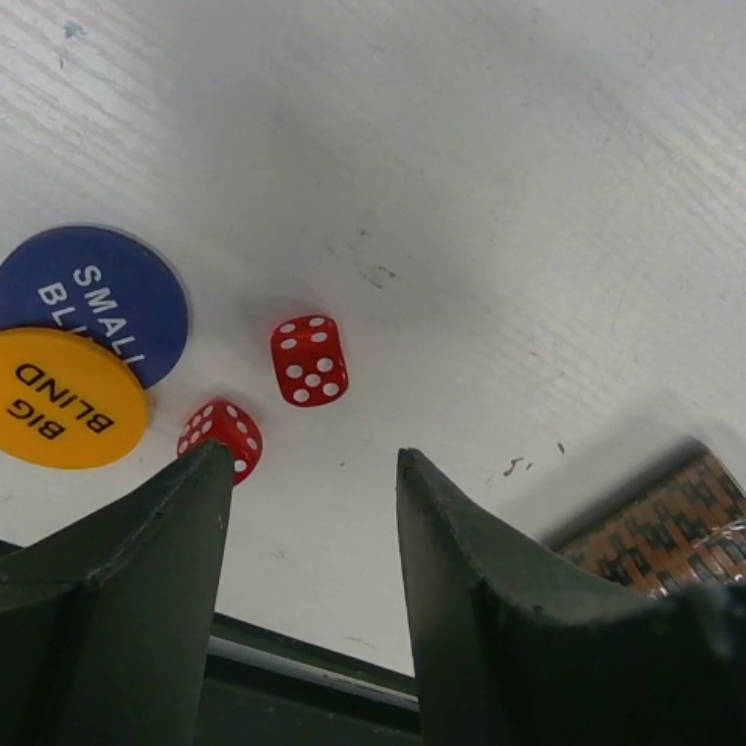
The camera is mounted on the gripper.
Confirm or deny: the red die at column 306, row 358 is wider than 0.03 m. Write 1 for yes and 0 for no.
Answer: 0
